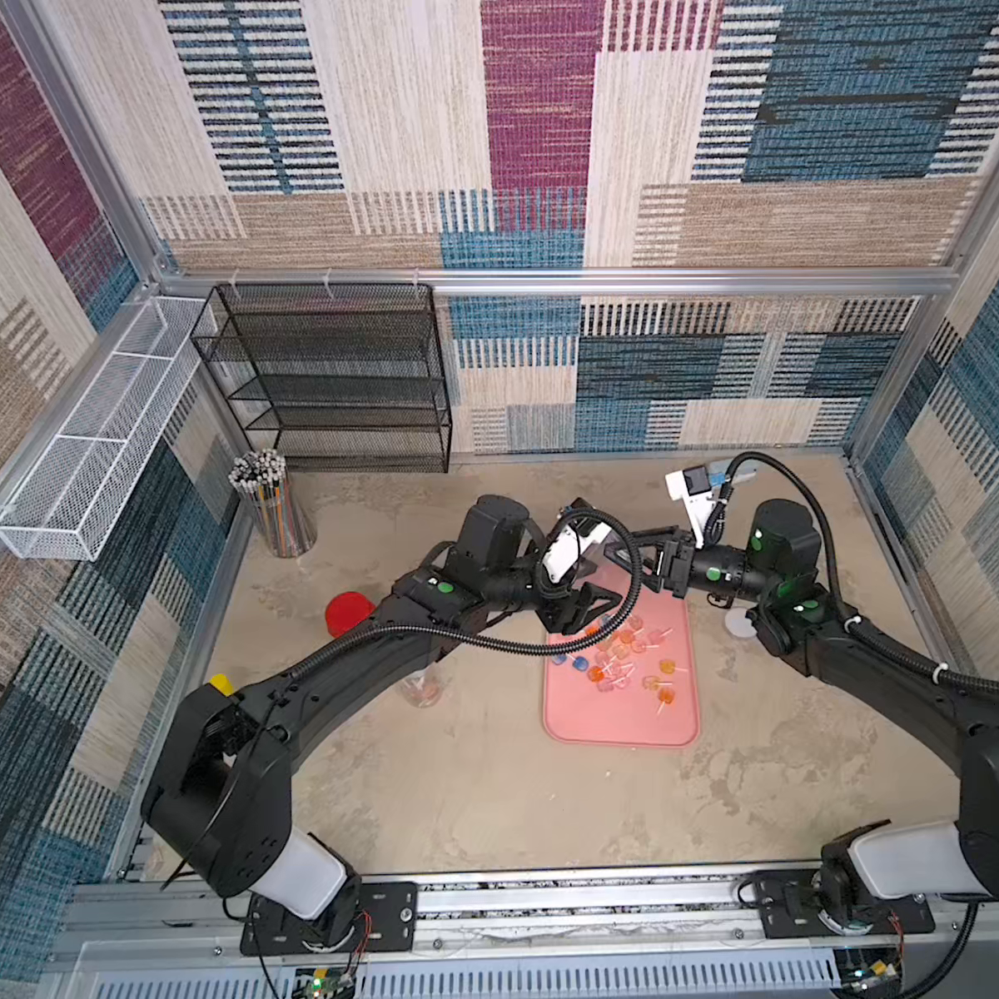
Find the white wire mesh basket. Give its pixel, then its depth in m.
(151, 359), 0.892 m
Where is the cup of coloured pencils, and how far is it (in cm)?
(264, 474), 95.9 cm
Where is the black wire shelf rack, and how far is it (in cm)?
(329, 377), 112.5 cm
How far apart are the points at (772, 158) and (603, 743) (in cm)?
82.4
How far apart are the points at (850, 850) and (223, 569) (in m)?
1.043
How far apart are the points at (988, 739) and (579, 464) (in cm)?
87.1
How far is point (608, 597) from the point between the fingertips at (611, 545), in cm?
6.7
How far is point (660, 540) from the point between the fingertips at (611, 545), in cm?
8.0
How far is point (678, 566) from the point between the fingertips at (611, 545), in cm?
10.0
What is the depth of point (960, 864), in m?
0.506
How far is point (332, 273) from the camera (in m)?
0.944
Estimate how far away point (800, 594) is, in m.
0.678
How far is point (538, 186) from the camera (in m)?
0.868
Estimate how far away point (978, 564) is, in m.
0.952
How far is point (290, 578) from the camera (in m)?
1.067
